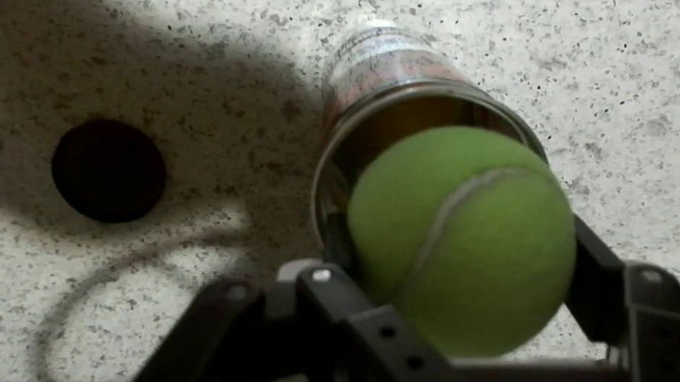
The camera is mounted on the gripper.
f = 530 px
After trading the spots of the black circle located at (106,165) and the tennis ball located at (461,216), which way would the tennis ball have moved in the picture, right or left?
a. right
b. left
b.
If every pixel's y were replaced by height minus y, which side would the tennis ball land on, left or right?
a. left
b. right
b.
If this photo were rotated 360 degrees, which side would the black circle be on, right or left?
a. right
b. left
b.
